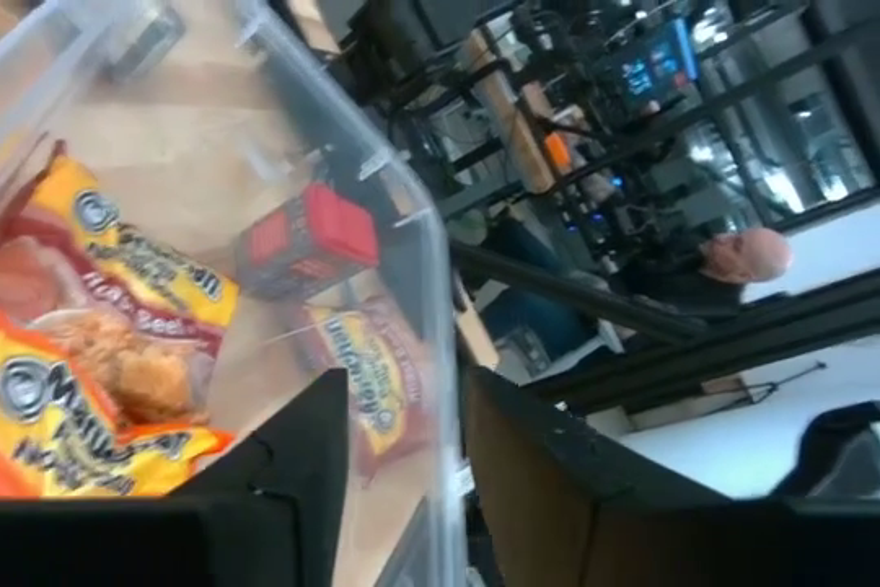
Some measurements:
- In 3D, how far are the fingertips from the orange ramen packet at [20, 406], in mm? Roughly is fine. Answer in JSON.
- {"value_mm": 148}
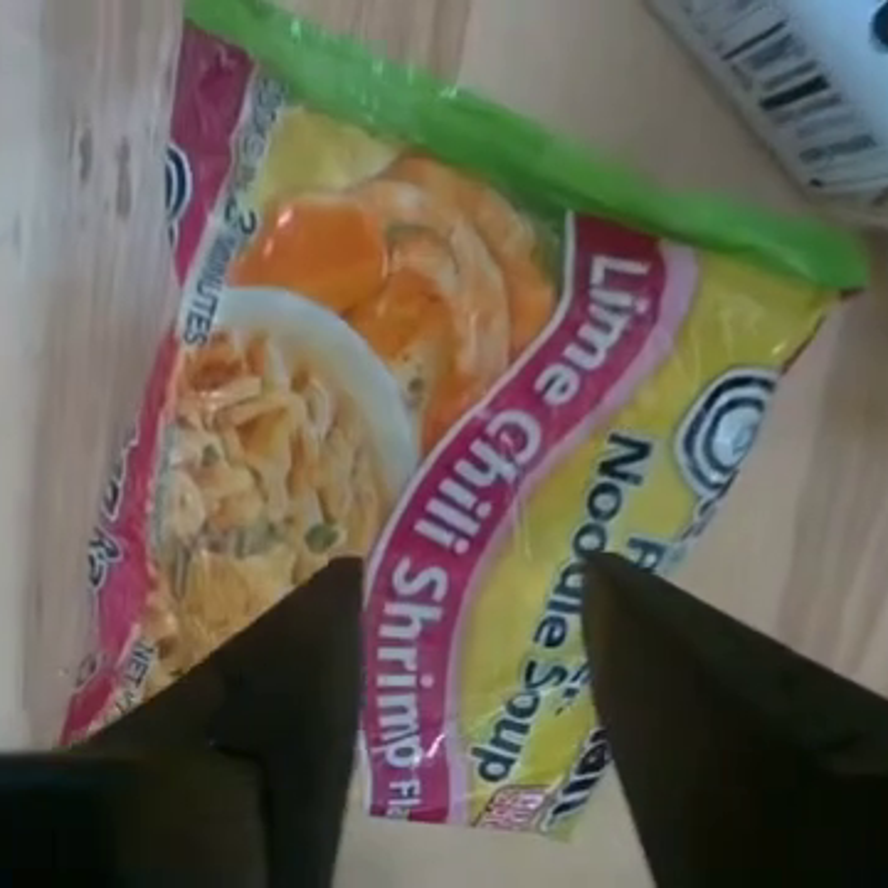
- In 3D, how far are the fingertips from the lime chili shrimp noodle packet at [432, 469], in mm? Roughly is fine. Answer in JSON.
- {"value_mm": 31}
